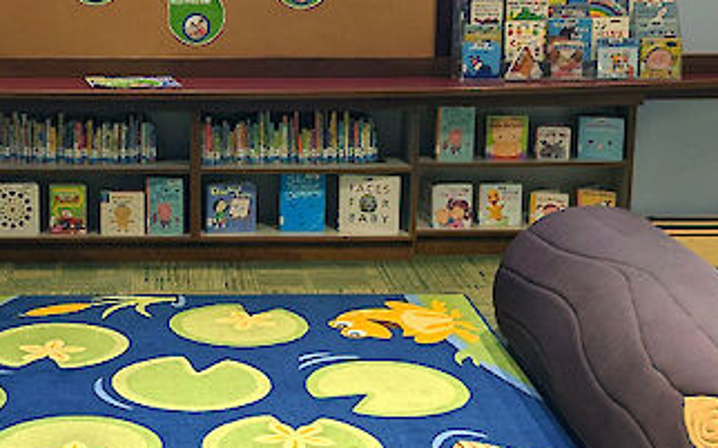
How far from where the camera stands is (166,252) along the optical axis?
5.89 metres

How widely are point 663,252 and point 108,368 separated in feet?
6.15

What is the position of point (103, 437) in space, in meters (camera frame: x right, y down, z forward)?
(-0.78, 0.65, 3.89)

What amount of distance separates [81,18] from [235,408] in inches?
97.3

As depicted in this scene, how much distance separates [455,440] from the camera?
4.00m

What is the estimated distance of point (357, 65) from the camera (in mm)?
6087

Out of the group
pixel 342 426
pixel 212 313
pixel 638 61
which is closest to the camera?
pixel 342 426

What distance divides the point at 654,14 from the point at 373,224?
1.60 metres

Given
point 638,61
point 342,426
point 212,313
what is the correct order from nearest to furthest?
point 342,426
point 212,313
point 638,61

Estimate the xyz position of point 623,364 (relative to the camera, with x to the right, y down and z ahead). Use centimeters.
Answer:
(69, 37, 358)

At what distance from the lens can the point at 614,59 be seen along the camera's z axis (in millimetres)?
6089

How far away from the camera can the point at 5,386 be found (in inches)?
168

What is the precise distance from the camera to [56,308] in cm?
511

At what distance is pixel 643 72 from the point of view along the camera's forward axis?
6130 mm

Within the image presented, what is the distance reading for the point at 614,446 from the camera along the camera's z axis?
138 inches

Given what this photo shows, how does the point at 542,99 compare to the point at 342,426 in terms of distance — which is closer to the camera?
the point at 342,426

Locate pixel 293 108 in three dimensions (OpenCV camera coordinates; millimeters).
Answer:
(-302, -526, 5901)

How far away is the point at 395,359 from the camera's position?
184 inches

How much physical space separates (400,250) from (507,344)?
1234 millimetres

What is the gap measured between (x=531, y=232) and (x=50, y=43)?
2531 mm

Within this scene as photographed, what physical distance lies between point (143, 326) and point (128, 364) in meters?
0.42

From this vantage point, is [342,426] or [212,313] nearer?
[342,426]
